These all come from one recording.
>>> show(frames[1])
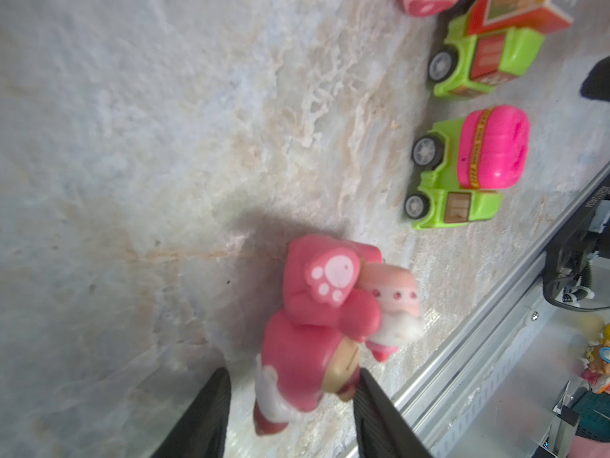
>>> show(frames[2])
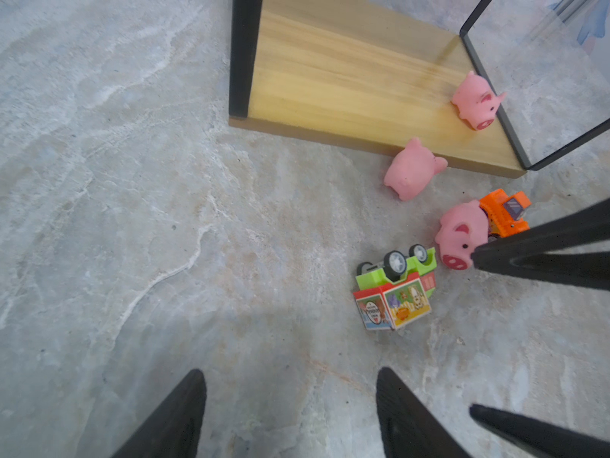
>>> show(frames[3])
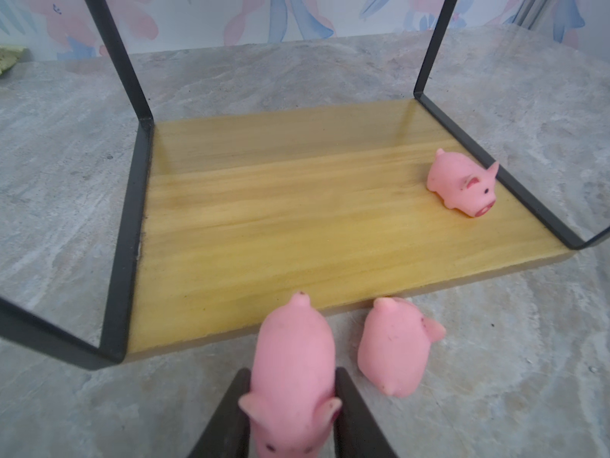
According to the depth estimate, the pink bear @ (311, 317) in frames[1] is 75mm from the camera.
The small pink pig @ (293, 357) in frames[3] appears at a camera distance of 80mm.
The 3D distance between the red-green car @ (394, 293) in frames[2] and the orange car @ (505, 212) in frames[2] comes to 135mm.
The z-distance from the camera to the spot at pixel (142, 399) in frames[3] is 118mm.
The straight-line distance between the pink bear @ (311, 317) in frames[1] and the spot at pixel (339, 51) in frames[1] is 83mm.
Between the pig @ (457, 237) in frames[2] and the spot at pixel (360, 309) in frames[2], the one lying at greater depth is the pig @ (457, 237) in frames[2].
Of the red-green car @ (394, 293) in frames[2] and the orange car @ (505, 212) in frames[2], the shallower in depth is the red-green car.
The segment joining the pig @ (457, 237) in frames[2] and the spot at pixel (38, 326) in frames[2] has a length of 241mm.
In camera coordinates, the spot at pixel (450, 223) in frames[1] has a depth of 117mm.
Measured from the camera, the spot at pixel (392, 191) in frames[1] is 123mm away.
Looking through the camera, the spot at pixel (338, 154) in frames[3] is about 223mm away.
